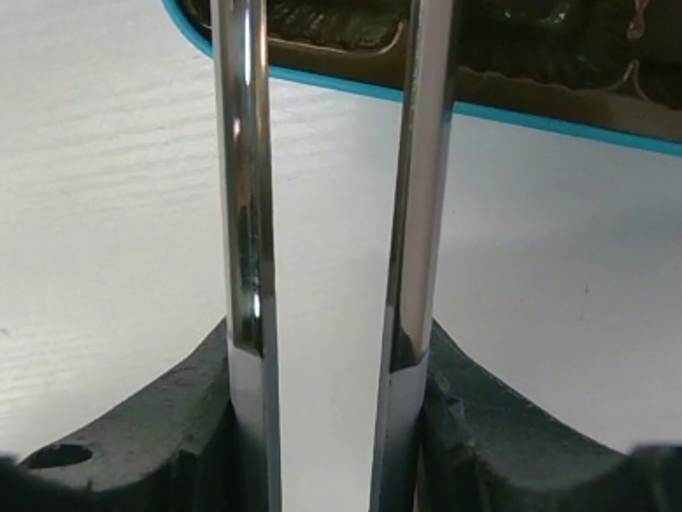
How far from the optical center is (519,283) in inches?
8.38

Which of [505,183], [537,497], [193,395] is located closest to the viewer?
[537,497]

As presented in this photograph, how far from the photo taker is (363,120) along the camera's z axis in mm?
200

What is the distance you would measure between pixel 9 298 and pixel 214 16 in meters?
0.193

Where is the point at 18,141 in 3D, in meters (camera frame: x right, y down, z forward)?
(-0.094, -0.033, 0.218)

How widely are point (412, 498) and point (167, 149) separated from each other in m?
0.143

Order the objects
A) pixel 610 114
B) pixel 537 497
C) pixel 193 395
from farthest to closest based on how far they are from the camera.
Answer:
pixel 610 114
pixel 193 395
pixel 537 497

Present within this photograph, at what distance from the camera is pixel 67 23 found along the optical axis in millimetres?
200

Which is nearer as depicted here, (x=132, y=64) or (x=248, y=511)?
(x=248, y=511)

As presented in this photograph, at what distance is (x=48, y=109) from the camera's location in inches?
8.34

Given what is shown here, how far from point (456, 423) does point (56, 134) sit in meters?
0.169

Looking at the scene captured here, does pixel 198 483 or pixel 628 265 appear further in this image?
pixel 628 265

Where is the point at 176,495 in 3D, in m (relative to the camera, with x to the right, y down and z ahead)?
(-0.013, 0.019, 0.062)

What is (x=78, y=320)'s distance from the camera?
24.2 cm

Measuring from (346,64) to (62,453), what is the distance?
9.0 centimetres

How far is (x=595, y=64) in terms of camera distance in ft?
0.468

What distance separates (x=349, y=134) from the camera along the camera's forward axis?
20.2 cm

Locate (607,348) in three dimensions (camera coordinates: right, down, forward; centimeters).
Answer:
(7.6, 2.6, 21.7)

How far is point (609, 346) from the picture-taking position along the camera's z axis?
0.713ft

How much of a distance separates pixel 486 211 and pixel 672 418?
8.5 cm

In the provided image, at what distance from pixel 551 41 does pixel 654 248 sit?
0.258 ft

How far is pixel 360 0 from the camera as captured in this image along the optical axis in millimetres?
178
